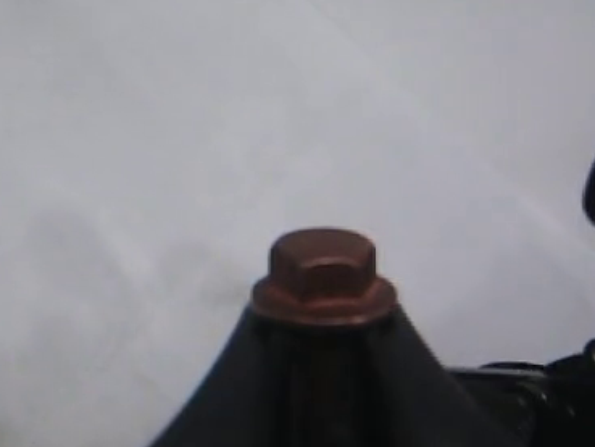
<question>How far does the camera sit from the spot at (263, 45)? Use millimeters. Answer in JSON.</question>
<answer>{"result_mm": 583}</answer>
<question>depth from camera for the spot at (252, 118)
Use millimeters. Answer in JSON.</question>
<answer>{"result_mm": 529}</answer>
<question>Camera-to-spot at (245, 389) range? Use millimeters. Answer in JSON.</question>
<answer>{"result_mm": 91}</answer>
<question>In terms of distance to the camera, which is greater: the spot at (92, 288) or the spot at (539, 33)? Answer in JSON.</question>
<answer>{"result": "spot at (539, 33)"}</answer>
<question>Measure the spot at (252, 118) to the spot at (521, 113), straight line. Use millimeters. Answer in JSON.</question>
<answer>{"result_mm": 217}</answer>
